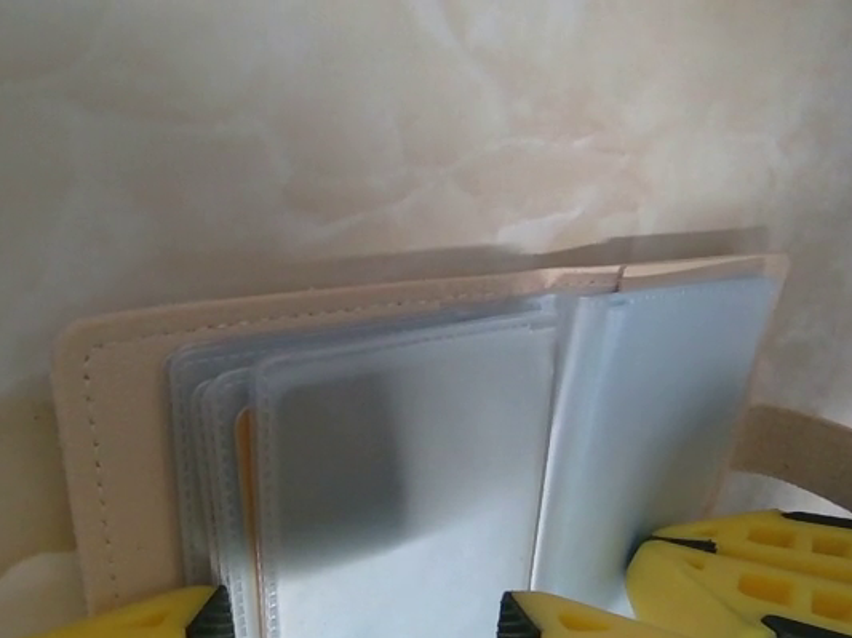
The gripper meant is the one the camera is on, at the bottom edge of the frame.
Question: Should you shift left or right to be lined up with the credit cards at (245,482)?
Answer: It's left for the credit cards at (245,482).

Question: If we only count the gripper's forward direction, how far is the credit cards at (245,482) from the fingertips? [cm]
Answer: 1.0 centimeters.

